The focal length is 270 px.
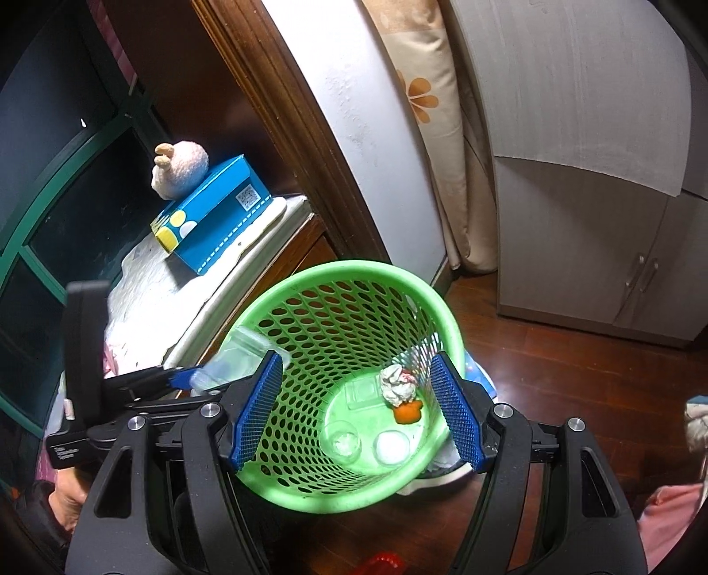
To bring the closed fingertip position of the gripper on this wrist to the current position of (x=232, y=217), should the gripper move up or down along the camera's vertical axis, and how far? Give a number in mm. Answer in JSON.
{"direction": "up", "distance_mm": 128}

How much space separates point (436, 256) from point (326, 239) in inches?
18.34

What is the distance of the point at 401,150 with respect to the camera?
547 mm

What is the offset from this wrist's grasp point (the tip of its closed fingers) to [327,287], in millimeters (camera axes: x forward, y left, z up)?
(222, 38, 34)

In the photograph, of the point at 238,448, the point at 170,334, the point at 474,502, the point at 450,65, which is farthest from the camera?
the point at 474,502

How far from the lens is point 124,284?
587 mm

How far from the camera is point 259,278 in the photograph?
0.34 m

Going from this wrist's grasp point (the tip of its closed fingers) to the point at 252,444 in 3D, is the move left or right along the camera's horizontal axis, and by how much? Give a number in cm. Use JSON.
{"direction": "left", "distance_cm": 3.5}

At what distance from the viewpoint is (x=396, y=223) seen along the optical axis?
0.58 metres

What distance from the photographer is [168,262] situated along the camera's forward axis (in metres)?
0.46

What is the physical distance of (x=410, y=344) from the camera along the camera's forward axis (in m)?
0.36

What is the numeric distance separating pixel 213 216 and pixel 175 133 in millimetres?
283

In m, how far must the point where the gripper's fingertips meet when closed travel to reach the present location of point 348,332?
0.27

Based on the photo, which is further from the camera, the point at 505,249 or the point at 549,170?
the point at 505,249

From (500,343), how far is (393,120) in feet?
2.08

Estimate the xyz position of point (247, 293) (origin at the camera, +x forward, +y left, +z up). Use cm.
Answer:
(32.8, 13.8, -1.0)

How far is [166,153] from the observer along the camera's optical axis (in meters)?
0.26

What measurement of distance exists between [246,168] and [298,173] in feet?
0.24

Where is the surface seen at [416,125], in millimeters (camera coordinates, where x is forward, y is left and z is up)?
(565, -145, 384)

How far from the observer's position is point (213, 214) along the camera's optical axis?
31.0 centimetres

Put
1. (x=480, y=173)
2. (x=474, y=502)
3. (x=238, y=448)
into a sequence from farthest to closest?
(x=480, y=173) → (x=474, y=502) → (x=238, y=448)

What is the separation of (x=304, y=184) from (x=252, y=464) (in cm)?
34.6

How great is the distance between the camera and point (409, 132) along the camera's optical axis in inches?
21.71

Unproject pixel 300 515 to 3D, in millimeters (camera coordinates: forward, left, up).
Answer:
(428, 122, -501)

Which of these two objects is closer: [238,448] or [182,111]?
[238,448]

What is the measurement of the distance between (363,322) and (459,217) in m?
0.46

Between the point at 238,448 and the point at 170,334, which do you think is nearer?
the point at 238,448
